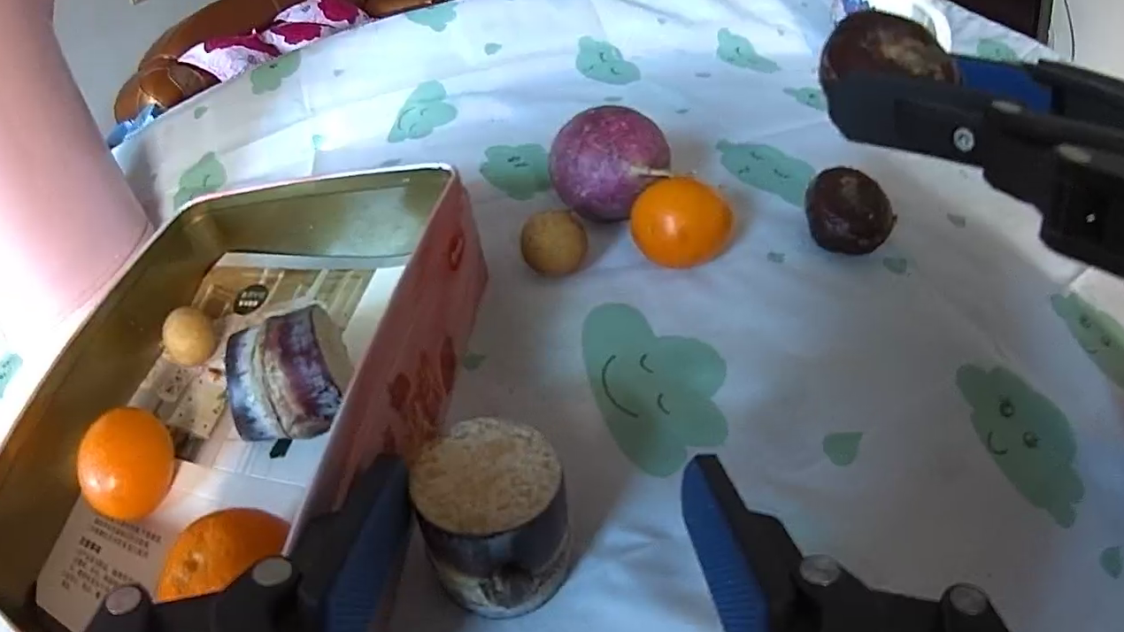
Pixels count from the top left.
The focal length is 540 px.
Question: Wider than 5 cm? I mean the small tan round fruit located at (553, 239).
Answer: no

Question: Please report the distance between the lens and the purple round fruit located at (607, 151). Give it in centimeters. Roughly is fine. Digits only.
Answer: 21

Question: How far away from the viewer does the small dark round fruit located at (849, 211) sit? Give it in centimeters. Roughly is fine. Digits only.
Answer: 19

